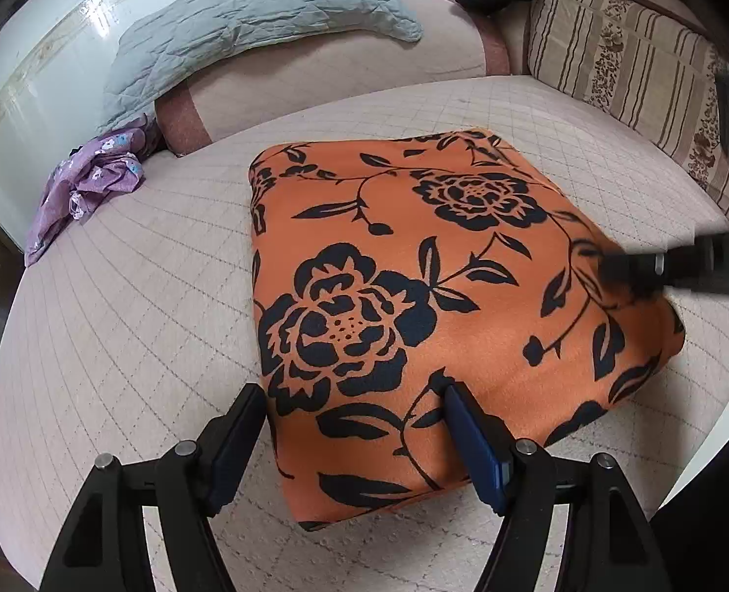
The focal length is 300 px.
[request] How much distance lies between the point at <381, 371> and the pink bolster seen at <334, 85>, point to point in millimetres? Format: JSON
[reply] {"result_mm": 558}
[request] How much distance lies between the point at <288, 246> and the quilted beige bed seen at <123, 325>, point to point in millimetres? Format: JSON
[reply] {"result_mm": 206}
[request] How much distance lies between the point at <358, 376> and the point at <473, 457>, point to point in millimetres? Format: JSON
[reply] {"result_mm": 49}
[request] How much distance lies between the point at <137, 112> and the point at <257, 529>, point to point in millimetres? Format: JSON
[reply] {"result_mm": 716}
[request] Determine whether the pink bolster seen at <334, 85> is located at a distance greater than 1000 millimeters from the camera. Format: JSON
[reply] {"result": false}
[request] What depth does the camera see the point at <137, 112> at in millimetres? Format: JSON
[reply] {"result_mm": 399}
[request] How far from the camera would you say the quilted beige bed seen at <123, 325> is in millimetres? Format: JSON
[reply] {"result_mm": 214}
